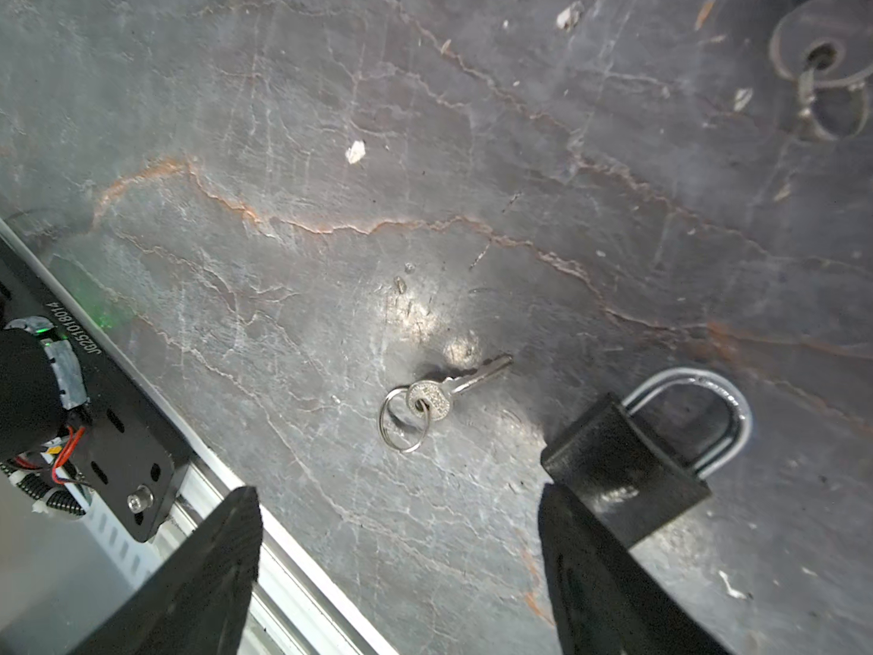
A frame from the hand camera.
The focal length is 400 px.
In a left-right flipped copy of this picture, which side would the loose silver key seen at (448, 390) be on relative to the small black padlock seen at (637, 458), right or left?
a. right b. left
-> a.
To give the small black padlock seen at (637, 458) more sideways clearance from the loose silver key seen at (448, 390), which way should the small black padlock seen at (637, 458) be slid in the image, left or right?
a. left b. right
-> b.
